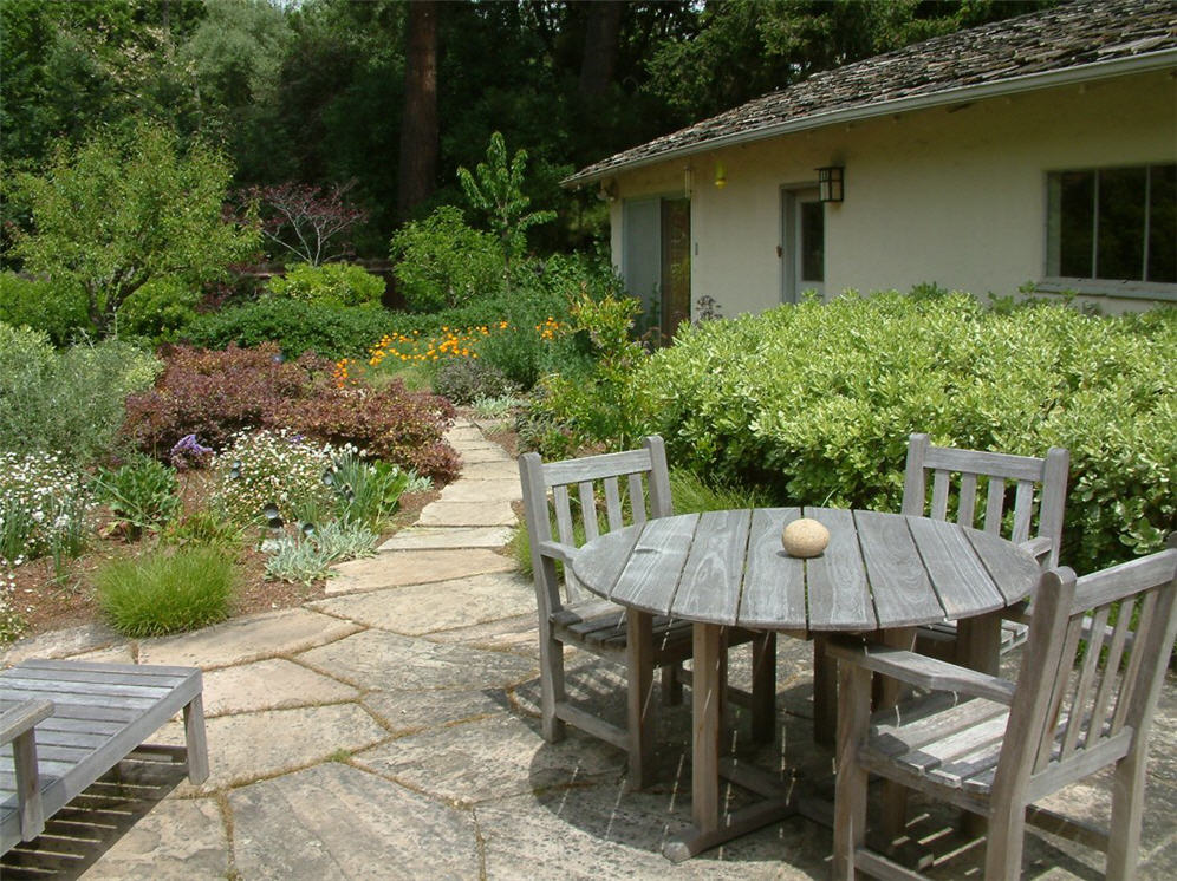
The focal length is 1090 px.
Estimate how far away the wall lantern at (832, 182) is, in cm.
1067.2
